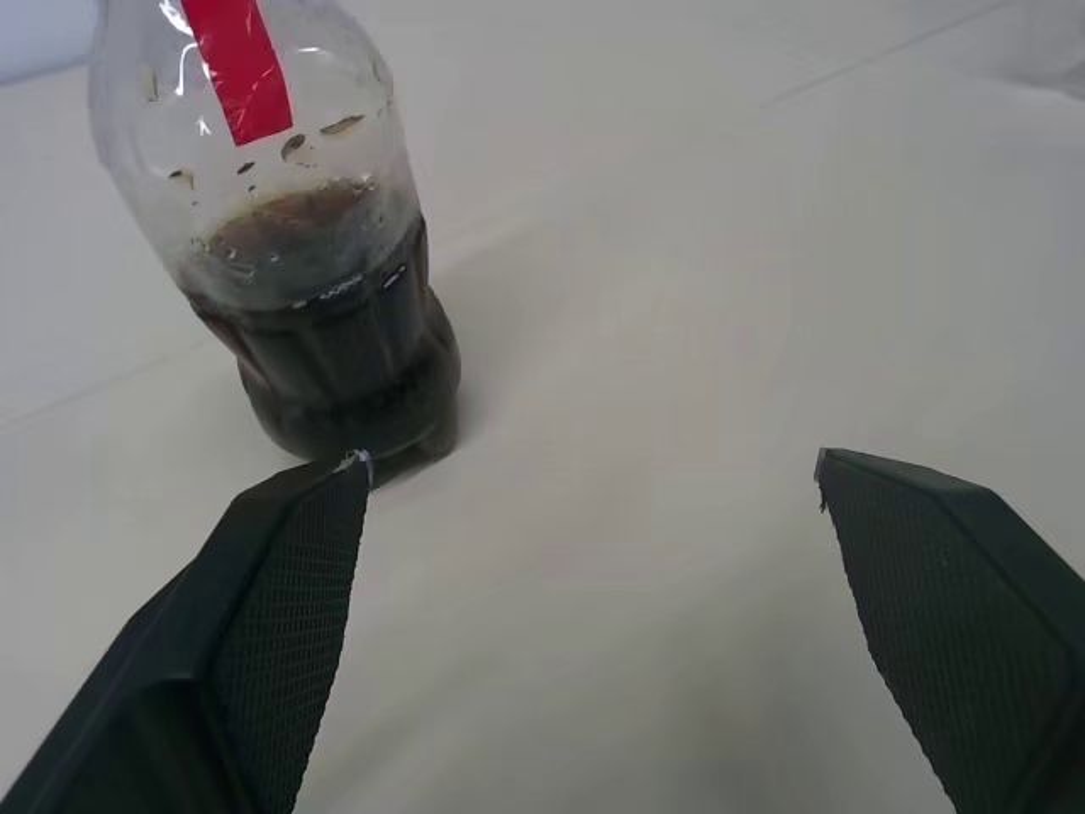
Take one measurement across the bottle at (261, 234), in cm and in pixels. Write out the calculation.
Actual span ≈ 5.9 cm
Endpoints: (162, 259), (417, 197)
Span in pixels = √((417 − 162)² + (259 − 197)²) = 262 px
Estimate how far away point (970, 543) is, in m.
0.07
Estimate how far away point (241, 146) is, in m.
0.13
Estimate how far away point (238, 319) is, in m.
0.15
